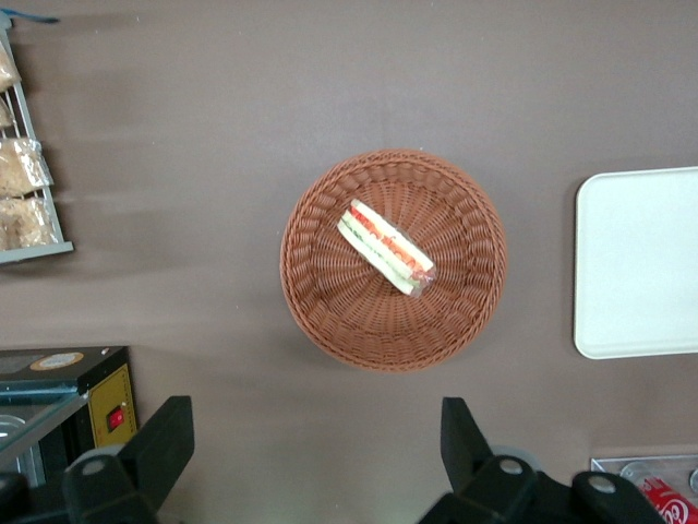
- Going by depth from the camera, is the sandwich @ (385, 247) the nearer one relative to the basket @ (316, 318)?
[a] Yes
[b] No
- [a]
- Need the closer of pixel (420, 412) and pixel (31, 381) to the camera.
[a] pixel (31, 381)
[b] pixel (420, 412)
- [a]
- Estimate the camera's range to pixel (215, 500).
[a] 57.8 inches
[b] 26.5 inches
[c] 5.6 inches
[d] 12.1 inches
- [b]
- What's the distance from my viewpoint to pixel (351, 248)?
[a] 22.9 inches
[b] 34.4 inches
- [a]
